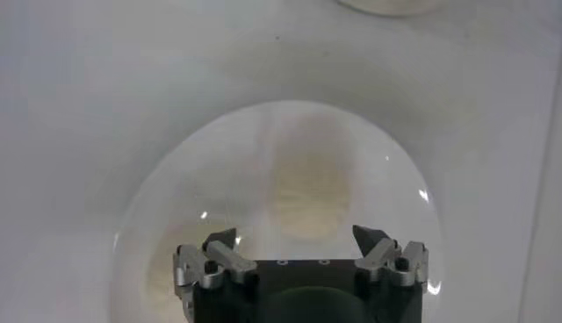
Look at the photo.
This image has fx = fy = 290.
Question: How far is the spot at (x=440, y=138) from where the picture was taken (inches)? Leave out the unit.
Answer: 12.7

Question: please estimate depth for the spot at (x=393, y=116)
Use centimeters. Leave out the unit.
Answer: 30.5

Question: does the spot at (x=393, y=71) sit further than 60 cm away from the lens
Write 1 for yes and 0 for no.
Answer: 0

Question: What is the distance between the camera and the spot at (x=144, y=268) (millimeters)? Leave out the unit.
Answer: 238

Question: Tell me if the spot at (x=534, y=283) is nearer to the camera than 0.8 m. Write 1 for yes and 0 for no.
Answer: 1

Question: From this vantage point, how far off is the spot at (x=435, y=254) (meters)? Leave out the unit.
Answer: 0.302

